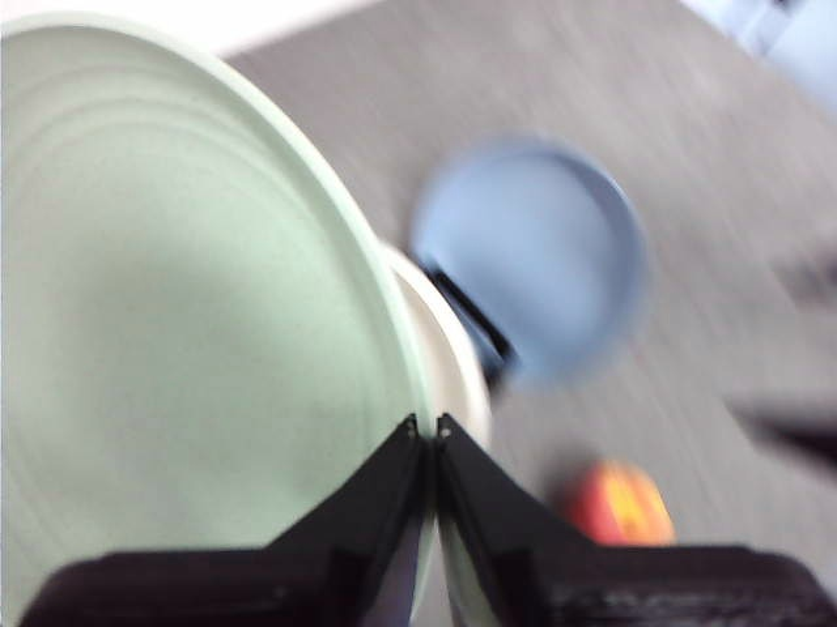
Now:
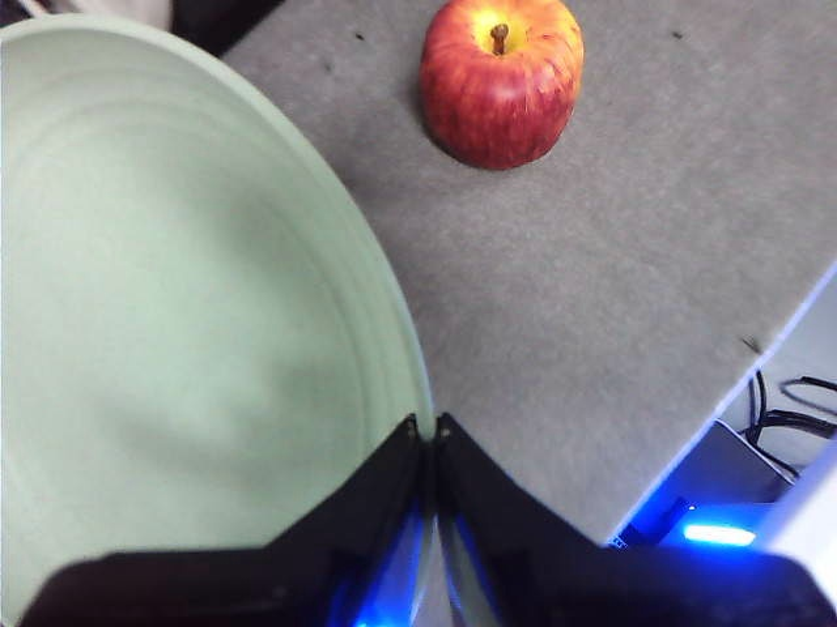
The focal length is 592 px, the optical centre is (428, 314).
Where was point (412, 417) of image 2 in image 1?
on the gripper
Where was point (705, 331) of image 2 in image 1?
out of view
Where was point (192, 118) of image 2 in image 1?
moved
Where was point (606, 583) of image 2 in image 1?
on the gripper
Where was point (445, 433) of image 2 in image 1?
on the gripper
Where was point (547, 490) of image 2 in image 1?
out of view
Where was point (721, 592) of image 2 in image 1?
on the gripper
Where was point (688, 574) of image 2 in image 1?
on the gripper
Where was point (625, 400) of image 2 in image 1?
out of view
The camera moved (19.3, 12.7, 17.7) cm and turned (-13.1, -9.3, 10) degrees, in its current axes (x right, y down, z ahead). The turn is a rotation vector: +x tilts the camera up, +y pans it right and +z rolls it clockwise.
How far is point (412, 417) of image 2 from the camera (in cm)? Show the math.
In image 1: it moves with the camera, so can't triangulate
Depth by eye ≈ 12.6 cm
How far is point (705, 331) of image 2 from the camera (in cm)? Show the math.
In image 1: out of view, so can't triangulate
Depth by eye ≈ 26.9 cm
